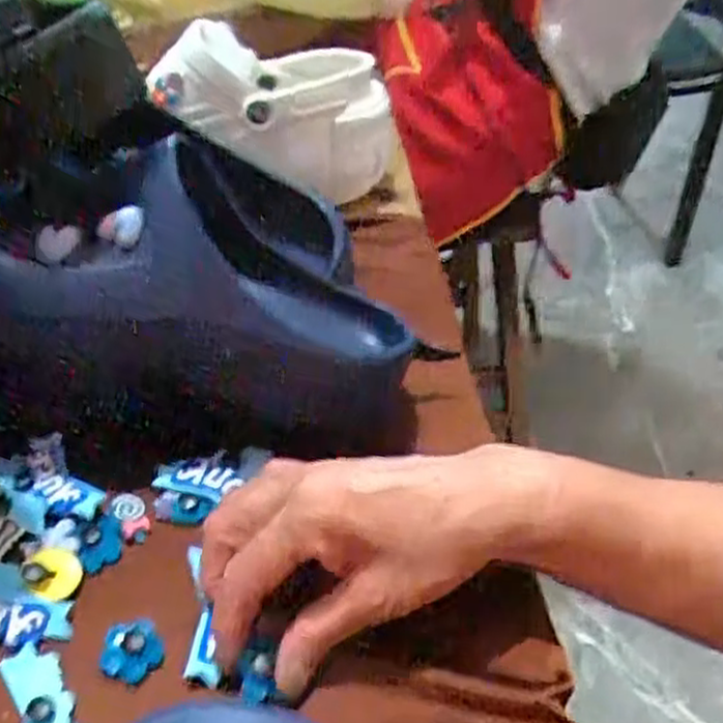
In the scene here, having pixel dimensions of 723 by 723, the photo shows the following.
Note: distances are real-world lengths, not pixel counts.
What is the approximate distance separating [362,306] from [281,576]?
6.65 inches

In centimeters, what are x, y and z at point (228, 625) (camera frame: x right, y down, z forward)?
(-5.3, 10.4, 31.6)

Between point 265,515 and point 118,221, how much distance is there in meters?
0.147

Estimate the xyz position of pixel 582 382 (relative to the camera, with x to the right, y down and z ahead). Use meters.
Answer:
(0.453, 0.044, 1.683)

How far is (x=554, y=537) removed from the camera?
0.316 meters

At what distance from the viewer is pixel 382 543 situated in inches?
11.83

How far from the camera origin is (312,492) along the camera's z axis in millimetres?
308

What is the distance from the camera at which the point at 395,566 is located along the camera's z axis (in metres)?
0.302

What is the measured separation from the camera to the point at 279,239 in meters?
0.430

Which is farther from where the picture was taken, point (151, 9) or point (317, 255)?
point (151, 9)

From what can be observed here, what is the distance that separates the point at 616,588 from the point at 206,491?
19.1 centimetres

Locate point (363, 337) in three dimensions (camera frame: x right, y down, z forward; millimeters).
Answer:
(1, -13, 429)

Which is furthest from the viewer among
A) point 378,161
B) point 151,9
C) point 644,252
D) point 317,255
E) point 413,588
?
point 644,252

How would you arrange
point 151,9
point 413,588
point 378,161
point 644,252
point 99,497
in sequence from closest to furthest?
point 413,588 → point 99,497 → point 378,161 → point 151,9 → point 644,252

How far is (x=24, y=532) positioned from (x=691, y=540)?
29.3 cm

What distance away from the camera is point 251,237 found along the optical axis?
1.371 feet

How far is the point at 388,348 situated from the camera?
0.430 metres

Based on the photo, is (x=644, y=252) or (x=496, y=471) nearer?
(x=496, y=471)

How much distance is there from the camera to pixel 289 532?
0.302 metres

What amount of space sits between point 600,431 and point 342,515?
1.548 meters

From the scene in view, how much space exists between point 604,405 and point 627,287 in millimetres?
257

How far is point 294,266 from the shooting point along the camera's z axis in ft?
1.410
